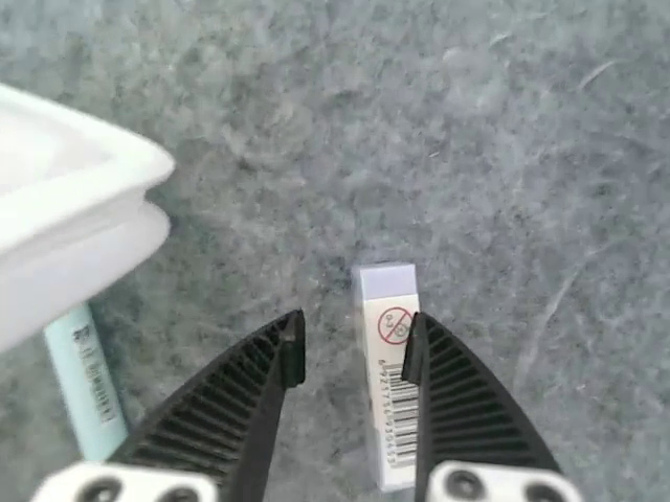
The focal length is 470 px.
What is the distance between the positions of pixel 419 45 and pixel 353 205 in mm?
52

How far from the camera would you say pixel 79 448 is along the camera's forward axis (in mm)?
143

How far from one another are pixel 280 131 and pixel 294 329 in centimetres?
6.1

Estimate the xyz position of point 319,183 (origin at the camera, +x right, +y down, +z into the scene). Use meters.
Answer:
(-0.008, -0.021, 0.143)

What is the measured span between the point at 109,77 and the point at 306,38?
6.0 centimetres

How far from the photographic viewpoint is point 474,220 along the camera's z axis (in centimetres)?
14.3

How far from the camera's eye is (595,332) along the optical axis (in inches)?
5.69

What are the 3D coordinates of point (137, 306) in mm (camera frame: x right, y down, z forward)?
(-62, 17, 142)

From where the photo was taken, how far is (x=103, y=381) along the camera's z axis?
139mm

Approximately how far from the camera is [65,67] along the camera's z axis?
14.1 cm

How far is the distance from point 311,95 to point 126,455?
10.6cm

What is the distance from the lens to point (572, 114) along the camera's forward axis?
5.65 inches

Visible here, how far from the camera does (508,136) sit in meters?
0.143

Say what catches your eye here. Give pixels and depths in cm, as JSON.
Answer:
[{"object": "eraser", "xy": [391, 367], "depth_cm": 12.9}]

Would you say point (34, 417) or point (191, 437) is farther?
point (34, 417)

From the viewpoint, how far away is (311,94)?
142mm

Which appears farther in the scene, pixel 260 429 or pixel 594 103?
pixel 594 103
